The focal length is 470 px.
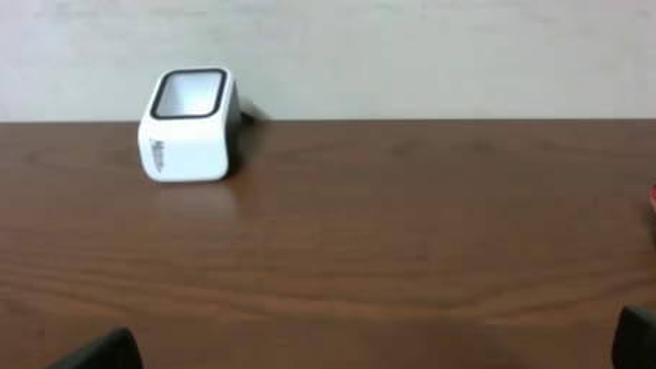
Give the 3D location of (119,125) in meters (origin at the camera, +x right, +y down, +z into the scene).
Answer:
(-0.275, -0.079, 0.646)

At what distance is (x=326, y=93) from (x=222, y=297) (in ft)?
1.068

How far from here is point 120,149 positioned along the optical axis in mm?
578

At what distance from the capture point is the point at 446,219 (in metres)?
0.415

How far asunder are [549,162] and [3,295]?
0.507 metres

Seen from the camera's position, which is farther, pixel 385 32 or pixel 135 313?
pixel 385 32

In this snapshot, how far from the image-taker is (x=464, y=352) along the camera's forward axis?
0.290 m

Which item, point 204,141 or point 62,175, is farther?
point 62,175

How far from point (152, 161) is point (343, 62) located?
248 mm

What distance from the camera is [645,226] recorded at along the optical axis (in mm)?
383

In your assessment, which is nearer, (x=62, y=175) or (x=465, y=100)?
(x=62, y=175)

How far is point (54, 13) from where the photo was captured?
59.2 centimetres

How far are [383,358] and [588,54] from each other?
1.480 feet

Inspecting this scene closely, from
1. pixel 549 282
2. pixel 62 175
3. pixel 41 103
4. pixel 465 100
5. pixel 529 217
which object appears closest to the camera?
pixel 549 282

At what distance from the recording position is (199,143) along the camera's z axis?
1.542 ft

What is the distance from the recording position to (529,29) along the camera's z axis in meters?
0.528

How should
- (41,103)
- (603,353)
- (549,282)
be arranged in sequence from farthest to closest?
1. (41,103)
2. (549,282)
3. (603,353)

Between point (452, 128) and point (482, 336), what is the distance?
331 mm

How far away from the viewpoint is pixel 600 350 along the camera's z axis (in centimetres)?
28.0

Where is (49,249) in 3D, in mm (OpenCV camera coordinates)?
(-235, 56, 416)

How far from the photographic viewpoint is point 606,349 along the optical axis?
0.280 m

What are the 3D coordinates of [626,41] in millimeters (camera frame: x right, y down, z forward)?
(349, -168, 521)

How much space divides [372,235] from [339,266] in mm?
48
